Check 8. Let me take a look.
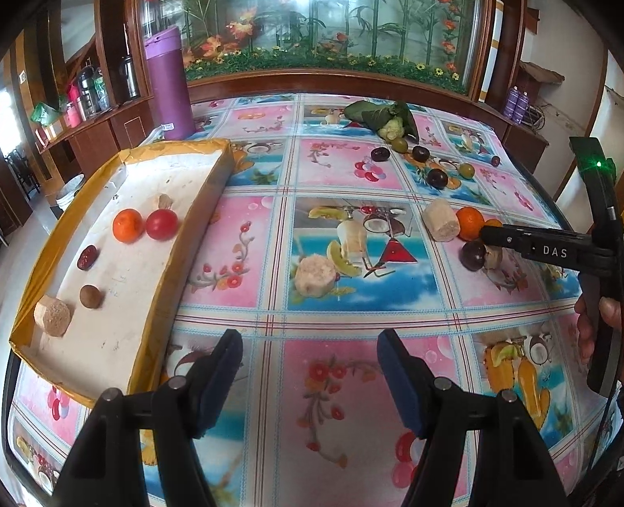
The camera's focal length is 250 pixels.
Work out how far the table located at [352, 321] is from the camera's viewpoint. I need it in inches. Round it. Approximately 7 inches
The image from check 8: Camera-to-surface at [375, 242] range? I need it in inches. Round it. Approximately 9 inches
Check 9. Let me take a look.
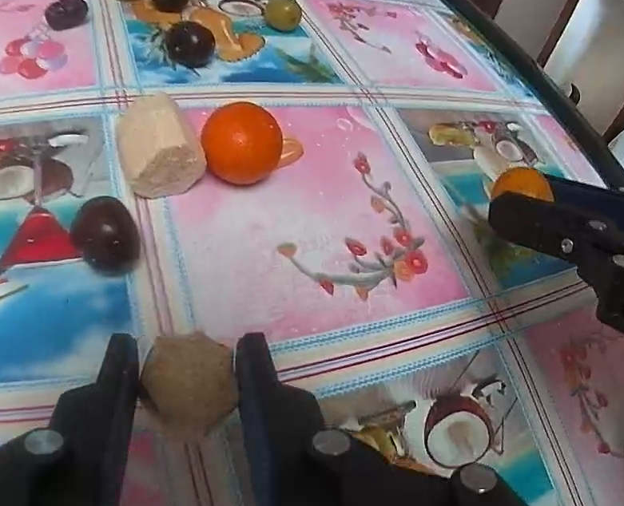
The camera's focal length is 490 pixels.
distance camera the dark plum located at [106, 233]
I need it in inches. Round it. Approximately 6 inches
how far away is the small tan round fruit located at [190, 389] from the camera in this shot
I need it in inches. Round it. Approximately 4 inches
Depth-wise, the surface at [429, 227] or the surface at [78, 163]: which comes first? The surface at [78, 163]
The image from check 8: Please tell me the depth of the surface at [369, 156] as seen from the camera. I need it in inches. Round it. Approximately 13 inches
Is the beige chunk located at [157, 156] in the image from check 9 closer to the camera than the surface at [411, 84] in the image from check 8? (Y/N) Y
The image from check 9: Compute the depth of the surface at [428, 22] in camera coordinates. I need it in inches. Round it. Approximately 15 inches
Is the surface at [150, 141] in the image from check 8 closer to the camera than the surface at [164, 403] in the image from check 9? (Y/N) N
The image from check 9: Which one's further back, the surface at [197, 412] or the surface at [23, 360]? The surface at [23, 360]
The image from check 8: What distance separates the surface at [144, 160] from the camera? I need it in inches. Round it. Approximately 11 inches
